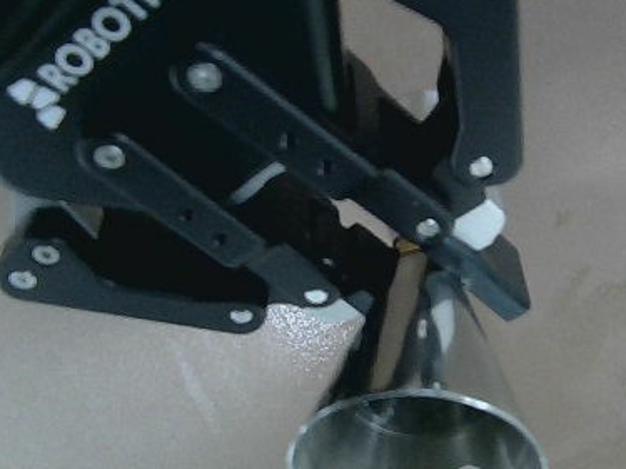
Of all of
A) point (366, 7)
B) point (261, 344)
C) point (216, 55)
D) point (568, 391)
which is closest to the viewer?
point (216, 55)

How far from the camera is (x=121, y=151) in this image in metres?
0.131

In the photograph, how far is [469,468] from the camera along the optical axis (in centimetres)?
15.3

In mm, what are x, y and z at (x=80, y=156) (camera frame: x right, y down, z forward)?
(-38, -13, 132)

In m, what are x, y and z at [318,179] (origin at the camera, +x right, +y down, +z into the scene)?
(0.001, -0.010, 0.135)

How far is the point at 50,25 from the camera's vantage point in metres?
0.118

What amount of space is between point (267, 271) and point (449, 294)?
37mm

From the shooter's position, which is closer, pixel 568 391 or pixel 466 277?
pixel 466 277

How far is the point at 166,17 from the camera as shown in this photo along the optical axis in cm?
11.8

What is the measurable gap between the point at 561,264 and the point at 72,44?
0.779ft

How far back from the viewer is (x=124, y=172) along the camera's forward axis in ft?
0.442

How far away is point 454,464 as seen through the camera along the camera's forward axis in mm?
157

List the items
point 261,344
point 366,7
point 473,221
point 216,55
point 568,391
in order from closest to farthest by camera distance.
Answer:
point 216,55, point 473,221, point 366,7, point 568,391, point 261,344

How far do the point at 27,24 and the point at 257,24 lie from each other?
0.104 feet

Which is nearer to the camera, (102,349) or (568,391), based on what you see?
(568,391)

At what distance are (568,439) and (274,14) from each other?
10.90 inches

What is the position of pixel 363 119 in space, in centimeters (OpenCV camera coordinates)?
(0.9, -2.1, 13.9)

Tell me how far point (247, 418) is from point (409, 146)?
0.256 meters

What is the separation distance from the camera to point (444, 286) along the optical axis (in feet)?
0.513

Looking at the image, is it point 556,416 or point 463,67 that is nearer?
point 463,67

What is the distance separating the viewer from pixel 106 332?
380mm

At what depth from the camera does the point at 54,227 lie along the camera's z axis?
15.5 centimetres
